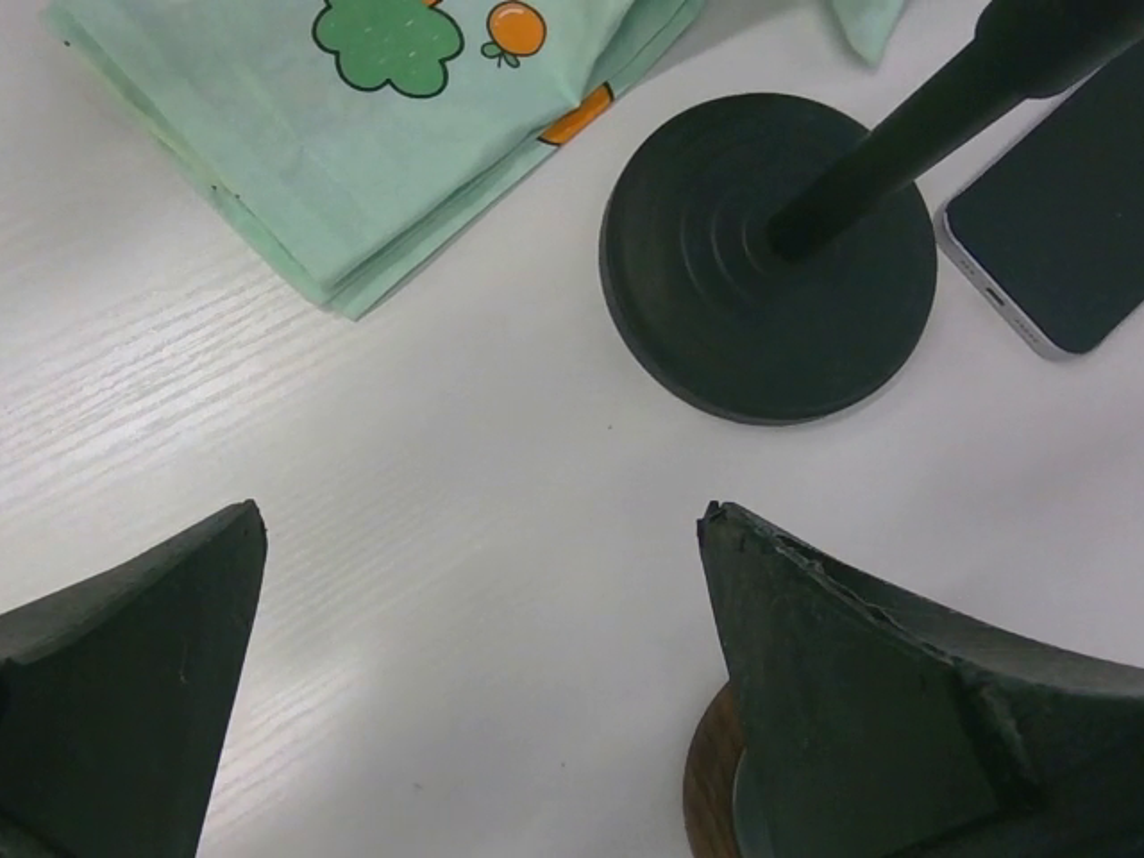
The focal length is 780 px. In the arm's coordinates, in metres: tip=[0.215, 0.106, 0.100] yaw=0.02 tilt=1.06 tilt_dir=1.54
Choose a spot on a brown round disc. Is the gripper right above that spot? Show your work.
Brown round disc: at (710, 787)
Where the gripper would land: (453, 534)
Offset right in the image ≈ 0.078 m
Offset up in the image ≈ -0.075 m
Image right, in the arm's axes = (cos(yaw), sin(yaw)) = (cos(0.02), sin(0.02)) = (1.000, 0.020)
Image up, in the arm's axes = (-sin(yaw), cos(yaw)) = (-0.020, 1.000)
Move = offset right × image right + offset up × image up = 0.078 × (1.000, 0.020) + (-0.075) × (-0.020, 1.000) = (0.080, -0.073) m
Target = tip + move = (0.215, 0.106) + (0.080, -0.073) = (0.295, 0.033) m
Distance to move = √(0.080² + (-0.073)²) = 0.108 m
Lined up (within 0.02 m)? 0.108 ≥ 0.02, so no
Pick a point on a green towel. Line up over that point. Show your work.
Green towel: at (399, 108)
Where the gripper would land: (453, 534)
Offset right in the image ≈ -0.020 m
Offset up in the image ≈ 0.137 m
Image right, in the arm's axes = (cos(yaw), sin(yaw)) = (cos(0.02), sin(0.02)) = (1.000, 0.020)
Image up, in the arm's axes = (-sin(yaw), cos(yaw)) = (-0.020, 1.000)
Move = offset right × image right + offset up × image up = -0.020 × (1.000, 0.020) + 0.137 × (-0.020, 1.000) = (-0.023, 0.137) m
Target = tip + move = (0.215, 0.106) + (-0.023, 0.137) = (0.192, 0.243) m
Distance to move = √((-0.023)² + 0.137²) = 0.139 m
Lined up before moving (within 0.02 m)? 0.139 ≥ 0.02, so no
